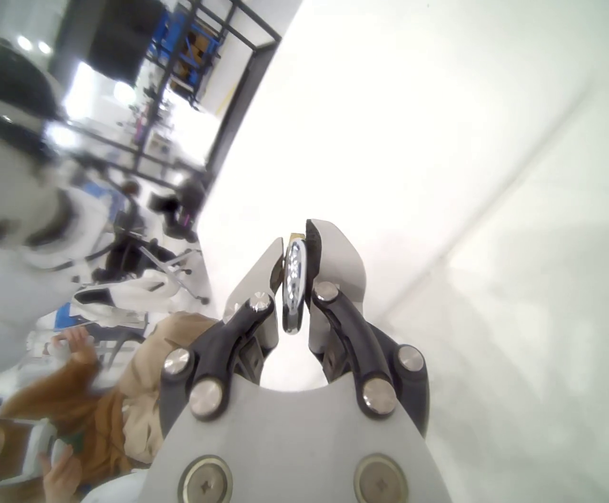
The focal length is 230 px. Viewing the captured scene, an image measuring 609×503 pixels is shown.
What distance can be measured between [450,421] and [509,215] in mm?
111

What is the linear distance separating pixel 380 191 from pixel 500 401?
14.2 centimetres

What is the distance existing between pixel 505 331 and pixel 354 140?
0.180 m

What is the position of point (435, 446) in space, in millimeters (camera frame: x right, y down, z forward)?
(72, 108, 114)

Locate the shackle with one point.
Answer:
(293, 276)

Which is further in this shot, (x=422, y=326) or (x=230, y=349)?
(x=422, y=326)

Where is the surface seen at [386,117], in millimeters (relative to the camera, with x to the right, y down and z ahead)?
(72, -105, 188)

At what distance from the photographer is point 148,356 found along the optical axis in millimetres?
805

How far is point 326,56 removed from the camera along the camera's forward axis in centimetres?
28.2

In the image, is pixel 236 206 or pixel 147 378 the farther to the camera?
pixel 147 378

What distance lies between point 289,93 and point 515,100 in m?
0.292

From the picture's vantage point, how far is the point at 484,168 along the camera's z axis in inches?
4.98

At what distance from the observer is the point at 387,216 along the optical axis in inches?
6.57

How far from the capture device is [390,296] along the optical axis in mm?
152

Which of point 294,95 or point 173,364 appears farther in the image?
point 294,95

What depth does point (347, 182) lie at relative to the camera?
205 mm

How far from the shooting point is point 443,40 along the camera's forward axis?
0.533 feet

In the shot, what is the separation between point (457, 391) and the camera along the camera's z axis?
11.3 cm
